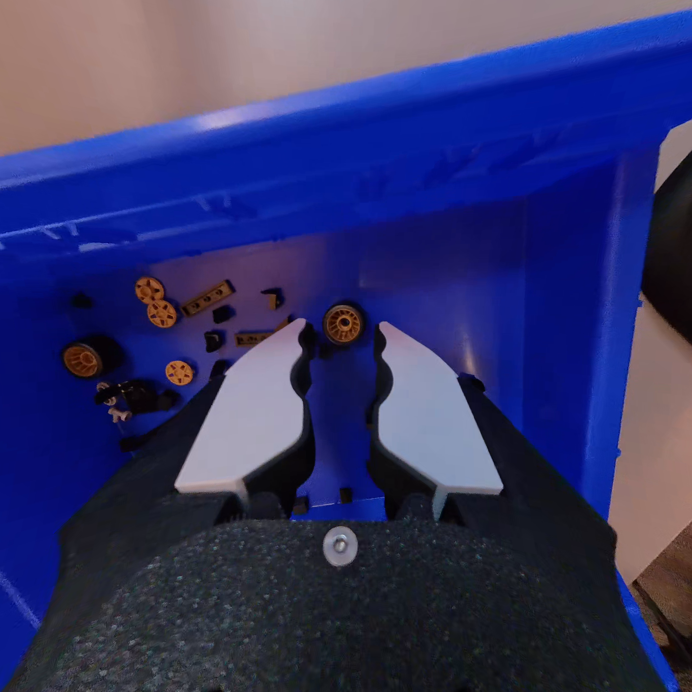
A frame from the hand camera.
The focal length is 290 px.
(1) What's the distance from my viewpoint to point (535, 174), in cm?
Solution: ~11.4 cm
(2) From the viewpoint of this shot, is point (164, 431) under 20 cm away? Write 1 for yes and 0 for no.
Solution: 1
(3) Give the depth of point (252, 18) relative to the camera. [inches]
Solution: ~5.1 in
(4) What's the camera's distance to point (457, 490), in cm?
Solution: ~6.2 cm
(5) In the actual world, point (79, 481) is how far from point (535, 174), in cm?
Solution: ~27.0 cm
